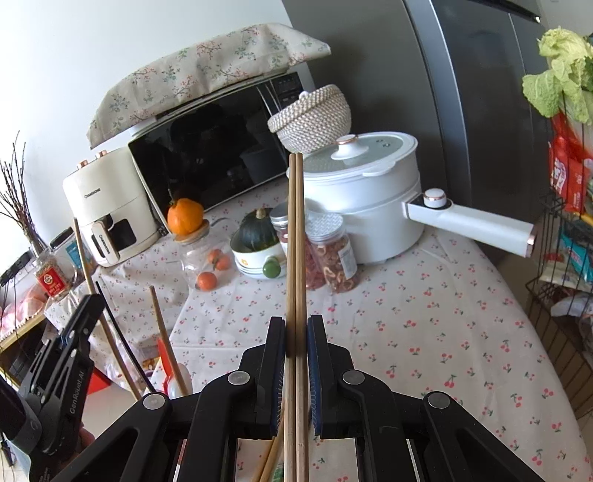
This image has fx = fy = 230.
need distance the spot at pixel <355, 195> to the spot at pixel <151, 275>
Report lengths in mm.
582 mm

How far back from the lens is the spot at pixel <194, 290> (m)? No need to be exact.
0.58 m

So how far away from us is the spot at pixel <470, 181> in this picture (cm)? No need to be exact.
50 cm

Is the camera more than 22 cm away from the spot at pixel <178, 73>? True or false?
true

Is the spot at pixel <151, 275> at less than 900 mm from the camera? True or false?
true

